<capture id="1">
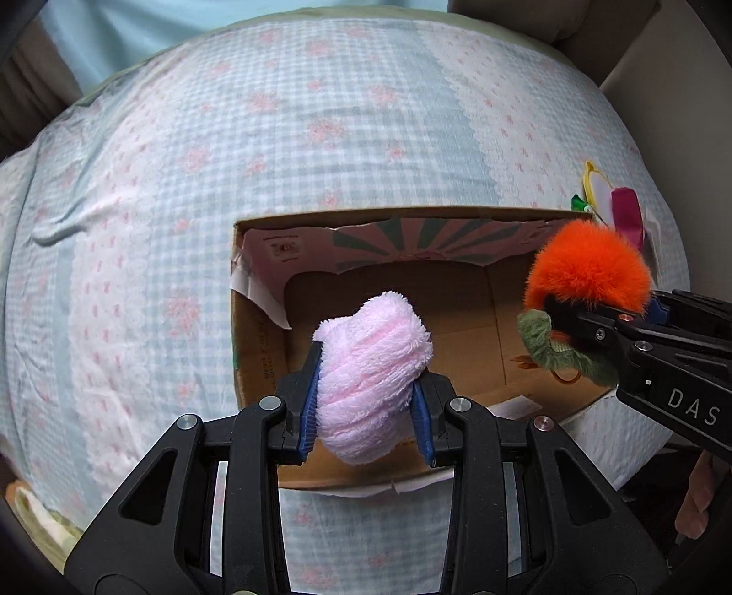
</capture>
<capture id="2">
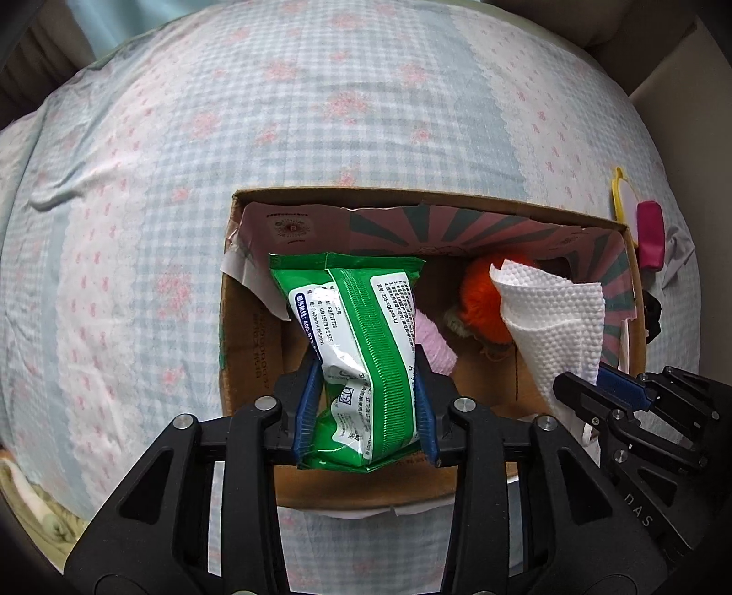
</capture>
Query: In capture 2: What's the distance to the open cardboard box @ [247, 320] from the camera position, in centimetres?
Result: Estimated at 15.0 cm.
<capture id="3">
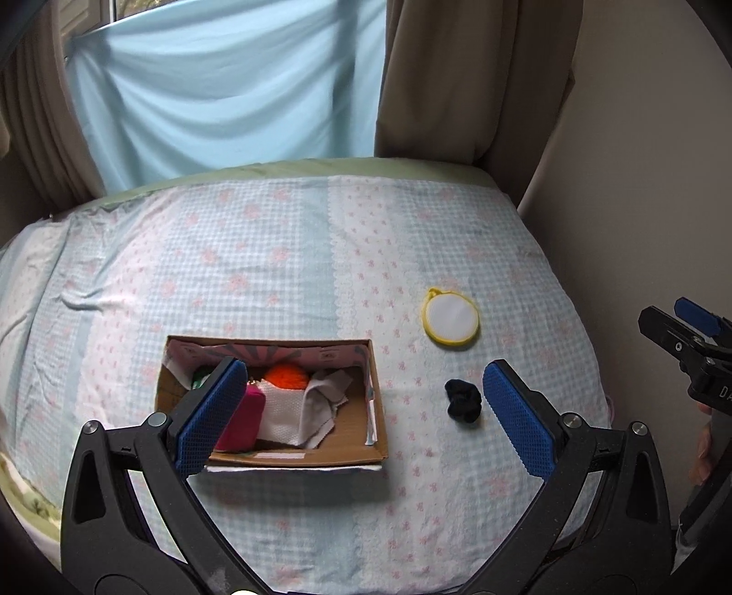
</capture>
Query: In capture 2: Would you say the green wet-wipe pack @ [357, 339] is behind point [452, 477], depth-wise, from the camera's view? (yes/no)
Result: No
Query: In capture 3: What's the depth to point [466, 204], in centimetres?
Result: 70.9 cm or so.
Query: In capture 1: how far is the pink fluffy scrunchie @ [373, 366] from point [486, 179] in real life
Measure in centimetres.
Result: Best guess: 30.7 cm.
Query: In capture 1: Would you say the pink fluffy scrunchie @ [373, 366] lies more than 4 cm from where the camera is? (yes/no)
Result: Yes
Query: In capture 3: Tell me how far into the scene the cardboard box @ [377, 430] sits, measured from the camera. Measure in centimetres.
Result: 31.7 cm, roughly.
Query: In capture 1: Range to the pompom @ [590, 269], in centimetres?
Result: The depth is 9.3 cm.
